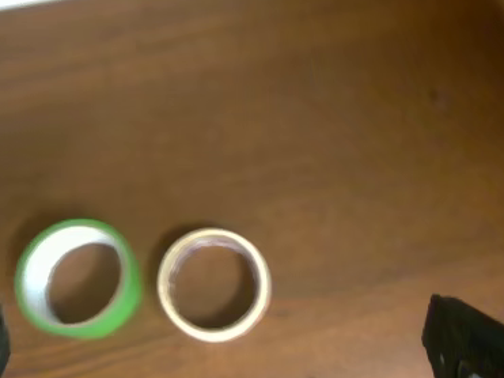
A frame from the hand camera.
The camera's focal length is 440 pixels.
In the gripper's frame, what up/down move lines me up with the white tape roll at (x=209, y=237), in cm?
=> down 15.7 cm
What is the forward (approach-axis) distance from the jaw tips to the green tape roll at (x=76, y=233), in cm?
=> 23.8 cm
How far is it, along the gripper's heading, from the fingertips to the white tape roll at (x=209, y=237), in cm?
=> 25.3 cm
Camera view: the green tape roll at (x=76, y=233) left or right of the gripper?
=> left
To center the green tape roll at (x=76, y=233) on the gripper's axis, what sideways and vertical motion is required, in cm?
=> left 12.2 cm; down 14.3 cm
